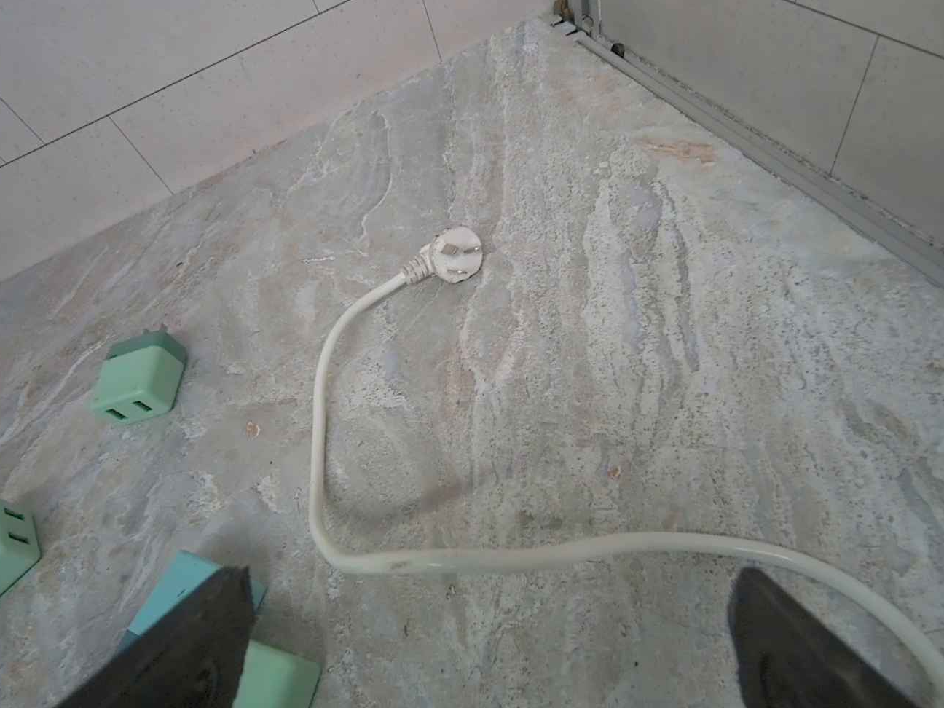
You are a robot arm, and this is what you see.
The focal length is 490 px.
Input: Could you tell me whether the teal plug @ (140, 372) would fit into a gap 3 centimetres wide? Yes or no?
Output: No
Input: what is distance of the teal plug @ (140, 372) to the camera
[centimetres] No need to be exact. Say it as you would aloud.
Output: Thirty centimetres
